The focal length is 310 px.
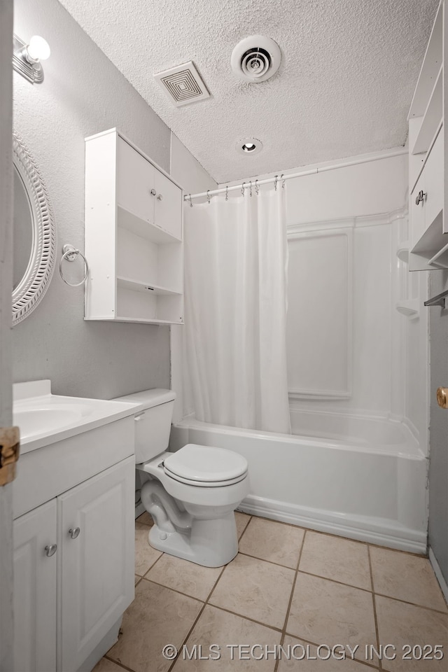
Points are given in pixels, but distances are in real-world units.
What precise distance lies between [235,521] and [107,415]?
3.78 feet

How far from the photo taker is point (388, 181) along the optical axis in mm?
2312

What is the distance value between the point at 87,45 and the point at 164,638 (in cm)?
248

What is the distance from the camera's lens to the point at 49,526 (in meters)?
0.78

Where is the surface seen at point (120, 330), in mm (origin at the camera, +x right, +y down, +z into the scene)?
(-558, -32, 1666)

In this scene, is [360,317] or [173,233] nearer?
[173,233]

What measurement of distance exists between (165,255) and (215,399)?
0.99 meters

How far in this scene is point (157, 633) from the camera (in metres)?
1.10

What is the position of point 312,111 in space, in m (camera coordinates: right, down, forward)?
(0.54, -1.36, 1.88)

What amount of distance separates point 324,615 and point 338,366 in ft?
5.35

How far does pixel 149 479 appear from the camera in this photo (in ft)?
5.45

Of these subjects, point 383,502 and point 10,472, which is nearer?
point 10,472

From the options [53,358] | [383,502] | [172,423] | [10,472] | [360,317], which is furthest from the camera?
[360,317]

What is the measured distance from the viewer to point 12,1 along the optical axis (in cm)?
34

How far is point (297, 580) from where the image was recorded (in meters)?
1.35

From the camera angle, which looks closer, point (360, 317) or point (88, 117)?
point (88, 117)

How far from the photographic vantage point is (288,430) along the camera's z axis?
6.31 ft

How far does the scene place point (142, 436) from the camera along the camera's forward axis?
152 cm

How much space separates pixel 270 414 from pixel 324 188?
1841 mm

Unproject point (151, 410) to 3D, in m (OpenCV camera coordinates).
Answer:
(-0.37, 0.38, 1.58)

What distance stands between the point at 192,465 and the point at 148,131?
1909mm

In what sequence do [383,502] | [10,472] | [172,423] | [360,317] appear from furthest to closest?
1. [360,317]
2. [172,423]
3. [383,502]
4. [10,472]

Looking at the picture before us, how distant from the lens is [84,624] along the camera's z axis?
0.87 m
